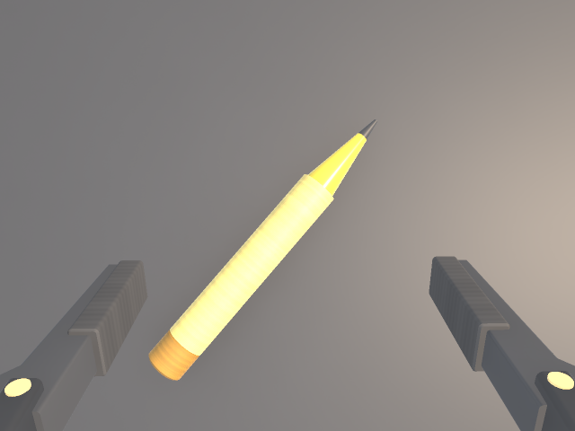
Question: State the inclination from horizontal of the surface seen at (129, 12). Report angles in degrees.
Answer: 0°

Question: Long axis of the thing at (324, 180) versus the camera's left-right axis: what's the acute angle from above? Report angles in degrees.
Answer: 49°

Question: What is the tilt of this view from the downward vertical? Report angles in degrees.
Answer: 5°

